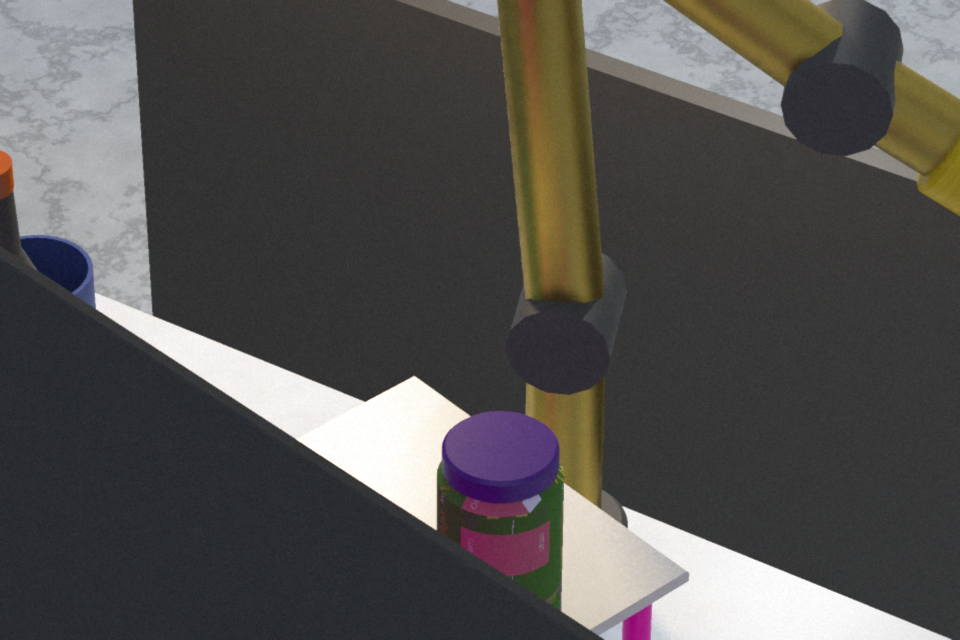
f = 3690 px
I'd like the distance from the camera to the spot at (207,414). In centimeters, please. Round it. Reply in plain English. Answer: It's about 178 cm away.
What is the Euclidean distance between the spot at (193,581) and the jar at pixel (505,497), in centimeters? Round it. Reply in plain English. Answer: That's roughly 16 cm.
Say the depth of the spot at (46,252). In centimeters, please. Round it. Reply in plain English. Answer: Around 243 cm.
